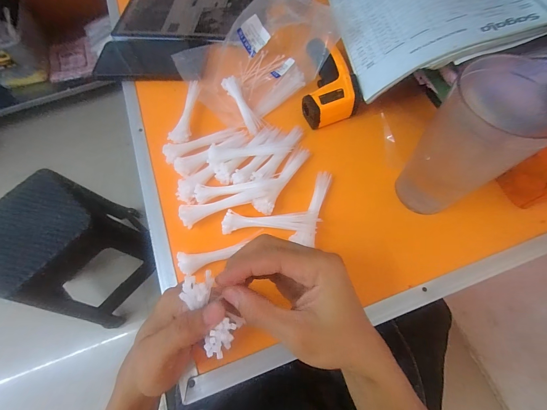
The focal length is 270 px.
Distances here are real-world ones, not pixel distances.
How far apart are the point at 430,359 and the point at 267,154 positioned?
0.52m

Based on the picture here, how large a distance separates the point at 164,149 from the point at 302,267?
24.6 cm

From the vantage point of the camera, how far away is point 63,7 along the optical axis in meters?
1.38

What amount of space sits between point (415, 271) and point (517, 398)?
0.99 m

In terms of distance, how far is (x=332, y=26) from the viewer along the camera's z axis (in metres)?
0.37

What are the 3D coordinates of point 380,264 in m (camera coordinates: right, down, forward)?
(0.115, 0.064, 0.296)

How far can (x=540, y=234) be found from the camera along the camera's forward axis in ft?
0.96

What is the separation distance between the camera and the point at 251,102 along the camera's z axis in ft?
1.26

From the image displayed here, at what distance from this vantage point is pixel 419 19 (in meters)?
0.33

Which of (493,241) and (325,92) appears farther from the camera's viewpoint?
(325,92)

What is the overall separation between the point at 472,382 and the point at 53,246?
145.3 centimetres

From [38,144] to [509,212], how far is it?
6.835ft

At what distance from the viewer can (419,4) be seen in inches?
13.18

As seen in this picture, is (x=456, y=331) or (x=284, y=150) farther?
(x=456, y=331)

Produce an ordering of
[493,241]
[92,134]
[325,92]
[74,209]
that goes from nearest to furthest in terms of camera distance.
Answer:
[493,241] → [325,92] → [74,209] → [92,134]

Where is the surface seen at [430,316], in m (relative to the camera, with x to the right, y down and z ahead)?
(0.322, 0.229, 0.562)

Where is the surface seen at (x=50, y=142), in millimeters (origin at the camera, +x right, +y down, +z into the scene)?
(-1293, -362, 1596)

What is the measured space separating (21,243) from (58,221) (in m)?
0.11

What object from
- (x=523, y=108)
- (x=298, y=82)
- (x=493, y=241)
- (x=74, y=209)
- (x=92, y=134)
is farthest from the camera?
(x=92, y=134)

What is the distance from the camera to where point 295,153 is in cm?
34.4

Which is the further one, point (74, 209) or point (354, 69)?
point (74, 209)

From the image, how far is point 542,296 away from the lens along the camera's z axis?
67.0 cm

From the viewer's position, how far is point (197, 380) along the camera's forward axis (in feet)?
0.84
